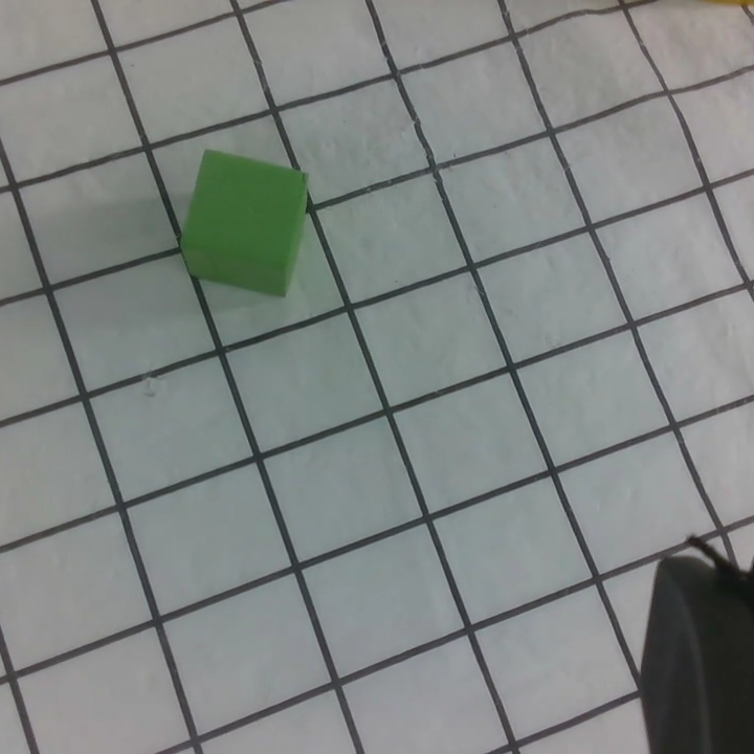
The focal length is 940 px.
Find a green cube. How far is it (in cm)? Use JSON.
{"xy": [246, 211], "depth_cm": 30.9}
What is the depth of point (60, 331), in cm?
33.1
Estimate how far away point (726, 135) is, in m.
0.37
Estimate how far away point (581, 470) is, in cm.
34.0
